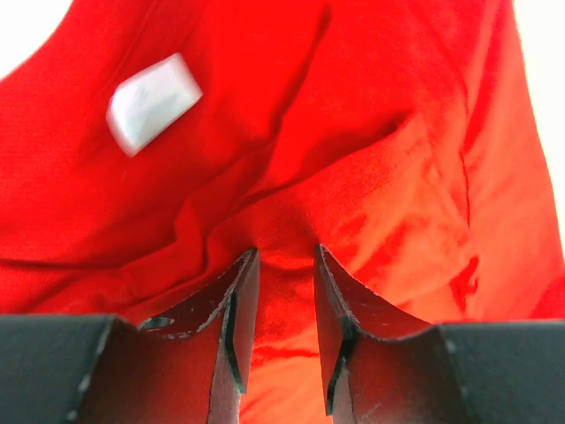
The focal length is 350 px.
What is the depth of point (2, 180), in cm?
11.2
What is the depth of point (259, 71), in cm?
13.1
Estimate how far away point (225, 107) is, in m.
0.130
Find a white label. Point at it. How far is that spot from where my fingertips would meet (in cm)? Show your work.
Where the fingertips would meet: pixel (283, 256), depth: about 14.9 cm
White label: pixel (151, 102), depth: about 11.7 cm
Ahead = object depth - fingertip depth = 11.7 - 14.9 = -3.2 cm
Right of the fingertips: about -4.5 cm
Down from the fingertips: about -5.6 cm
Straight-line distance = sqrt(ahead^2 + right^2 + down^2) = sqrt((-3.2)^2 + (-4.5)^2 + (-5.6)^2) = 7.9 cm
